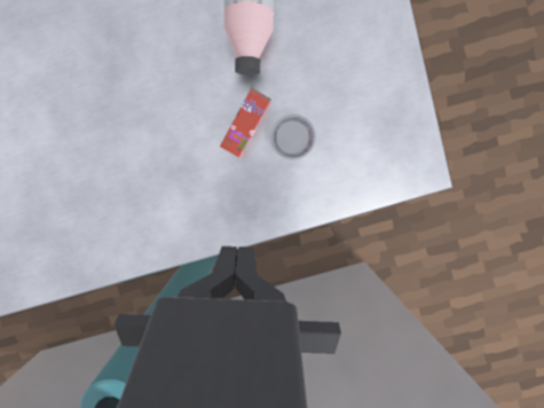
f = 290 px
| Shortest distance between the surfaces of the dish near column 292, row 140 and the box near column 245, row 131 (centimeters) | 1.7 cm |
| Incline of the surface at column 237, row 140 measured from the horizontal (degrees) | 0 deg |
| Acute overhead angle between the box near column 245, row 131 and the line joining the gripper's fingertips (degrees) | 63 deg |
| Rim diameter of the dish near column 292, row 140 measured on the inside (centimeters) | 5.0 cm |
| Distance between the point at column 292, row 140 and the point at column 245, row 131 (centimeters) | 6.3 cm |
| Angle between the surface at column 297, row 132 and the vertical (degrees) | 90 deg |
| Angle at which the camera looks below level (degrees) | 80 deg |
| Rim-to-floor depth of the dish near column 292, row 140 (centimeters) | 0.9 cm |
